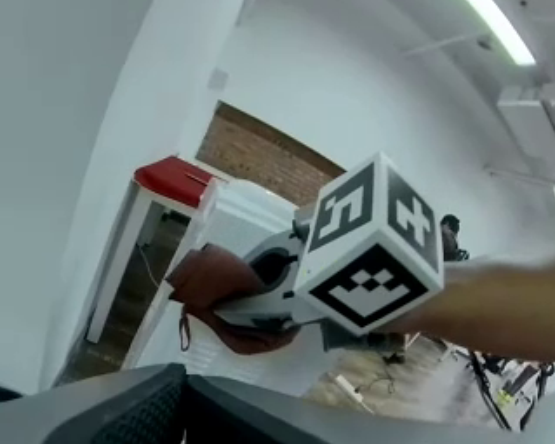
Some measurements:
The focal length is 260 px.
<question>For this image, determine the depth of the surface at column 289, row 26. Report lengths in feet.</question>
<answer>Maybe 8.2 feet.</answer>
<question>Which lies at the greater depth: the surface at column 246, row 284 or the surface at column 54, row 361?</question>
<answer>The surface at column 54, row 361, it's more distant.</answer>
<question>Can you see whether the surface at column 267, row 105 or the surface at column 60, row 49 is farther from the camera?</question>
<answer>It would be the surface at column 267, row 105.</answer>
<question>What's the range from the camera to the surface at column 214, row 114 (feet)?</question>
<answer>I'd estimate 8.7 feet.</answer>
